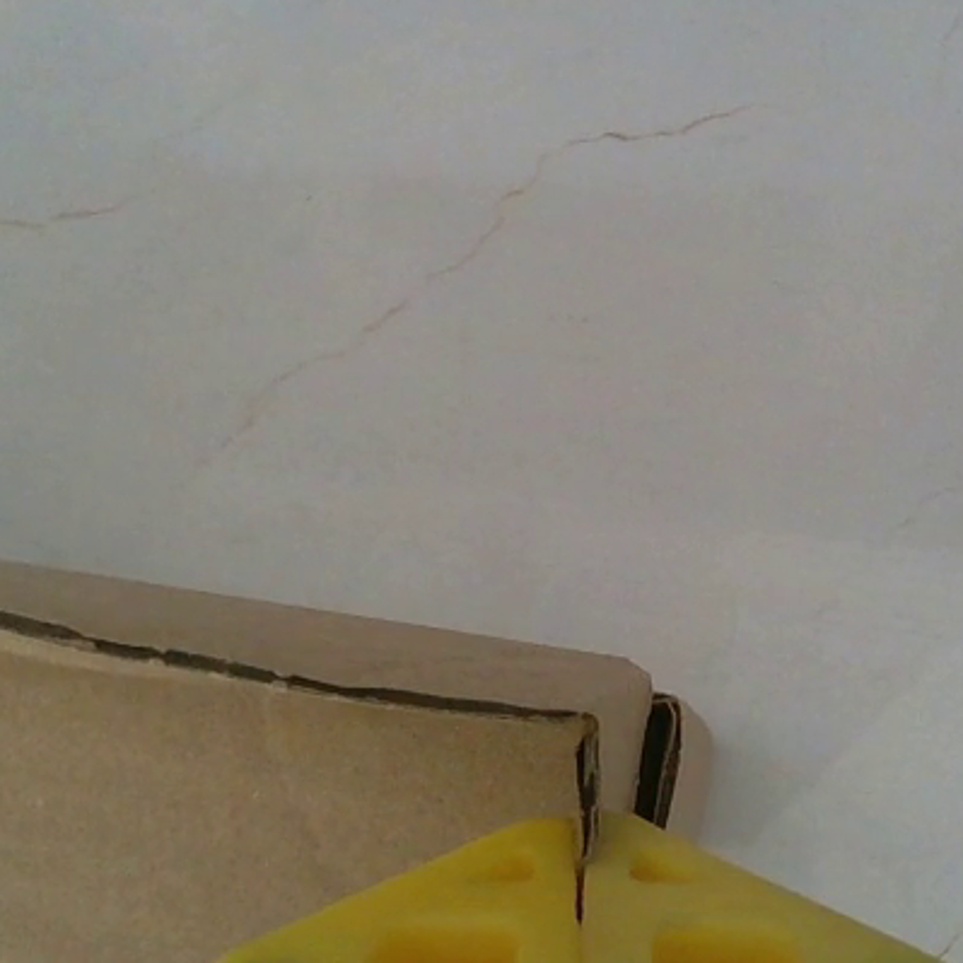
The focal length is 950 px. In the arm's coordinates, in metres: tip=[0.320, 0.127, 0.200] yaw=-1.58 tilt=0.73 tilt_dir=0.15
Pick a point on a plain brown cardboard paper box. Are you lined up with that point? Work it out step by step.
Plain brown cardboard paper box: pixel (8, 710)
Going straight down, the gripper lands at: (670, 807)
Gap right in the picture ≈ -0.086 m
Gap up in the picture ≈ 0.017 m
Picture right, in the arm's axes = (cos(yaw), sin(yaw)) = (cos(-1.58), sin(-1.58)) = (-0.009, -1.000)
Picture up, in the arm's axes = (-sin(yaw), cos(yaw)) = (1.000, -0.009)
Move = gap right × picture right + gap up × picture up = -0.086 × (-0.009, -1.000) + 0.017 × (1.000, -0.009) = (0.018, 0.086) m
Goal = tip + move = (0.320, 0.127) + (0.018, 0.086) = (0.338, 0.213) m
Distance to move = √(0.018² + 0.086²) = 0.088 m
Lined up (within 0.02 m)? 0.088 ≥ 0.02, so no
